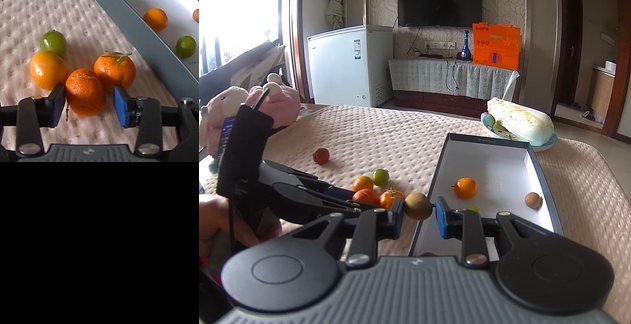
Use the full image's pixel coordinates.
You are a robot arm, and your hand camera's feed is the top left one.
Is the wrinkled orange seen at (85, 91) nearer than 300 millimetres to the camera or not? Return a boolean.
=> True
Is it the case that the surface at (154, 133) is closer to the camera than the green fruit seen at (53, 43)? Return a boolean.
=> True
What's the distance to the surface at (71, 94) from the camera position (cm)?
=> ~15 centimetres
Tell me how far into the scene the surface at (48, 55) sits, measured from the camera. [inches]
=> ~7 inches
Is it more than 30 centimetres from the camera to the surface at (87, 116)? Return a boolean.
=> False
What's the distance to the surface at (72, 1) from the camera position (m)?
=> ~0.27 metres
